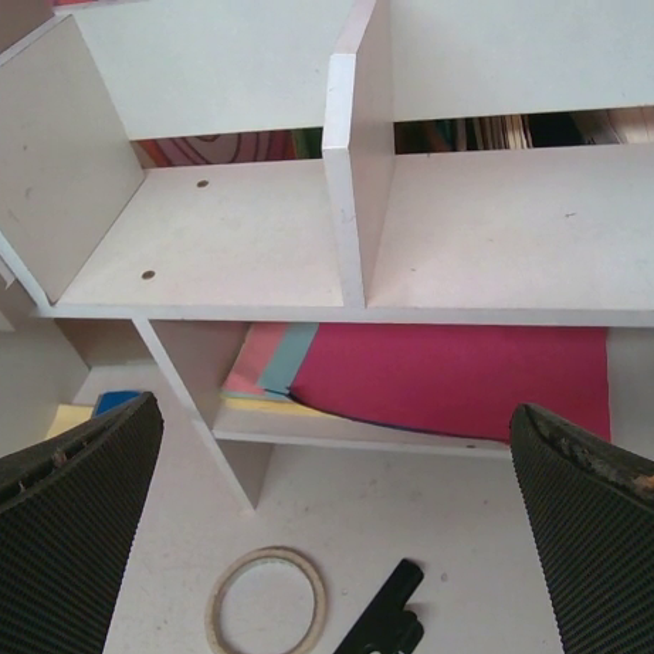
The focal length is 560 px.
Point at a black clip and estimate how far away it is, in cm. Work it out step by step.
Pixel: (388, 630)
Opposite edges: (362, 614), (412, 650)
Apparent size = sqrt((412 - 362)^2 + (650 - 614)^2) = 62 px
Real size: about 4.3 cm
Distance from the camera = focal length * real size / apparent size = 560 * 4.3 / 62 = 38.8 cm
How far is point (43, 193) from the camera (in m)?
0.311
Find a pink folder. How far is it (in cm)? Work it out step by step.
Pixel: (413, 376)
Opposite edges: (294, 379), (607, 385)
Apparent size = sqrt((607 - 294)^2 + (385 - 379)^2) = 313 px
Real size: about 21.1 cm
Distance from the camera = focal length * real size / apparent size = 560 * 21.1 / 313 = 37.8 cm
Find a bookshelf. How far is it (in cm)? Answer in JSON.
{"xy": [651, 241], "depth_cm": 28.2}
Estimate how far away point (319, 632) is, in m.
0.413
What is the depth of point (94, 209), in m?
0.354
